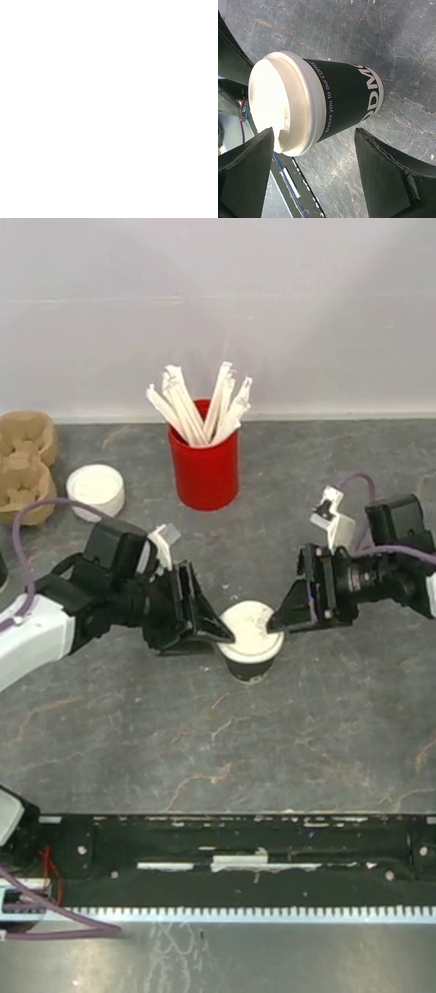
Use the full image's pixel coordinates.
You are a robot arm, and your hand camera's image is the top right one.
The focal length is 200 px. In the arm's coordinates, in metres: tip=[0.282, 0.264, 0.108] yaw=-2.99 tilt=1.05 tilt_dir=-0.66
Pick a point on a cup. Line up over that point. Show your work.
Cup: pixel (347, 97)
Where the gripper would land: (314, 131)
Gap right in the picture: about 0.008 m
Gap up in the picture: about 0.024 m
Picture right, in the arm's axes = (cos(yaw), sin(yaw)) = (cos(-2.99), sin(-2.99)) = (-0.989, -0.151)
Picture up, in the arm's axes = (-sin(yaw), cos(yaw)) = (0.151, -0.989)
Move = gap right * picture right + gap up * picture up = 0.008 * (-0.989, -0.151) + 0.024 * (0.151, -0.989) = (-0.004, -0.025) m
New position = tip + move = (0.282, 0.264) + (-0.004, -0.025) = (0.278, 0.239) m
Distance to move = sqrt((-0.004)^2 + (-0.025)^2) = 0.025 m
Lined up before moving (within 0.02 m)? 0.025 >= 0.02, so no
